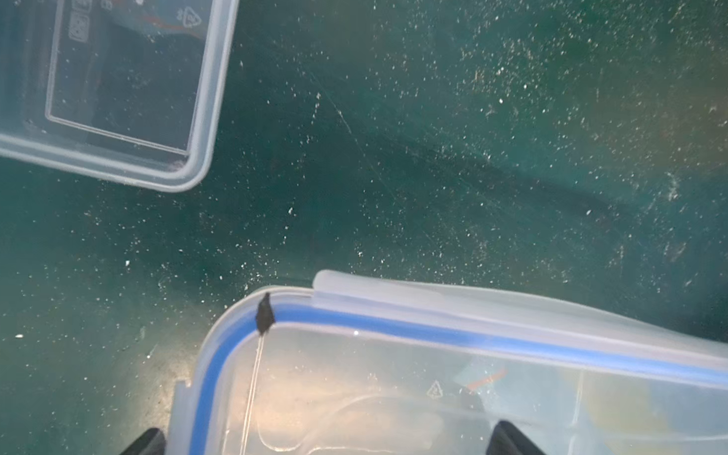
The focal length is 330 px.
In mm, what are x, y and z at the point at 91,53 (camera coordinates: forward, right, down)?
(120, -106, -63)

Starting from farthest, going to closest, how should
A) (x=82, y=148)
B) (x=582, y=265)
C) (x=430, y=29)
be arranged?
(x=582, y=265) > (x=430, y=29) > (x=82, y=148)

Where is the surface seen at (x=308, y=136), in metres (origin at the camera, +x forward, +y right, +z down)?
(0.148, -0.026, -0.037)

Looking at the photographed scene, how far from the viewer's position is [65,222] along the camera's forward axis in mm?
124

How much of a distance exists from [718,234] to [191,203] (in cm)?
29.8

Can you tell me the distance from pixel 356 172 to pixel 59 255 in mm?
130

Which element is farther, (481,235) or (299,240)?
(481,235)

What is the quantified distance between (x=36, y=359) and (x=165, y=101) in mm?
116

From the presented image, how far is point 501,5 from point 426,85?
5.1 cm

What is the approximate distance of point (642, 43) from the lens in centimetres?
19.2

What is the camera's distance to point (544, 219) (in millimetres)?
188

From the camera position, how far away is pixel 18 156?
0.383 ft

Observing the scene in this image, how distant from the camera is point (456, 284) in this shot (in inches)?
6.97

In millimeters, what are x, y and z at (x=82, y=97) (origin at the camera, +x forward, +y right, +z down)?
(121, -110, -48)

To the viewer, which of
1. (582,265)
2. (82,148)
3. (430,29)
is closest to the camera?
(82,148)

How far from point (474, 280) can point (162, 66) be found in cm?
17.1

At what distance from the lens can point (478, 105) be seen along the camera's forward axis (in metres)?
0.17

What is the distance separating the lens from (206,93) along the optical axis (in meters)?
0.13

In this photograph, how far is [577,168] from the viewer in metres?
0.19

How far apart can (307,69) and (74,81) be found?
0.301ft

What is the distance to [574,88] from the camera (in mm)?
184

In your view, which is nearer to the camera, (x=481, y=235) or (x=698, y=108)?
(x=481, y=235)

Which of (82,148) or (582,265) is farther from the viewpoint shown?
(582,265)
